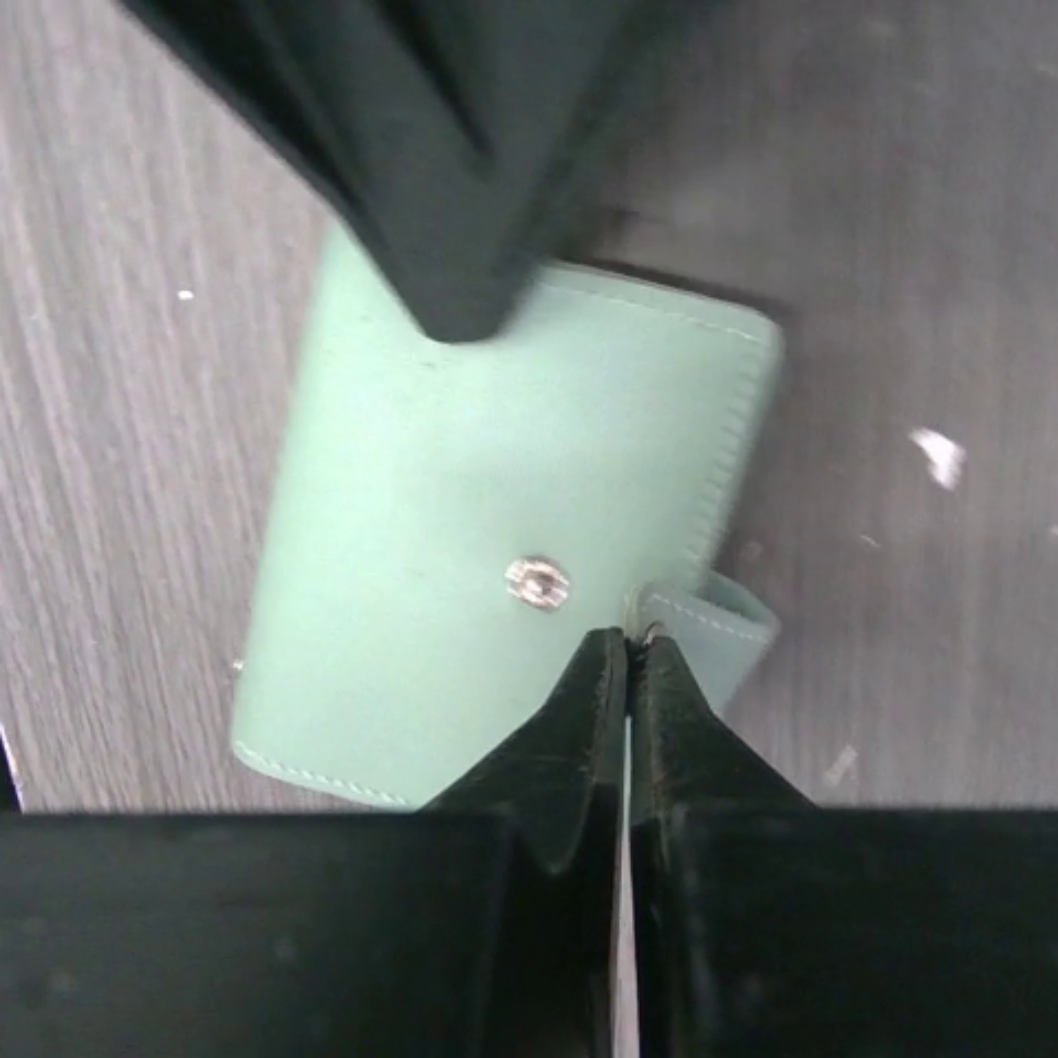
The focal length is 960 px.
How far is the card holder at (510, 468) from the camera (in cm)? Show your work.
True size ≈ 7.9 cm
Opposite edges: (274, 499), (728, 582)
Size in the image = √((728 − 274)² + (582 − 499)²) = 462 px
Distance = focal length × true size / size in the image = 960 × 7.9 / 462 = 16.4 cm
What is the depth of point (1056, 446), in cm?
16.7
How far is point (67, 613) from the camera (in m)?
0.19
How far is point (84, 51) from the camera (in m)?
0.15
